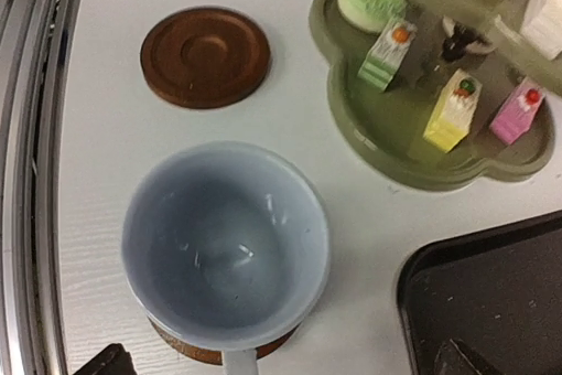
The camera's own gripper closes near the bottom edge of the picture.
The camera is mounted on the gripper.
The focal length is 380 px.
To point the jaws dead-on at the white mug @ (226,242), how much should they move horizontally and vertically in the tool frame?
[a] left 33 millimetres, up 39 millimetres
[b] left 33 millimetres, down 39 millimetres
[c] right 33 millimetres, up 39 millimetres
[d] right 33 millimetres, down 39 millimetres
[b]
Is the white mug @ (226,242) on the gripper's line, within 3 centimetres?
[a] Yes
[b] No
[b]
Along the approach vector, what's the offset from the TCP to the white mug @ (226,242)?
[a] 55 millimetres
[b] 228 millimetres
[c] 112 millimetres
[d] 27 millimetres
[c]
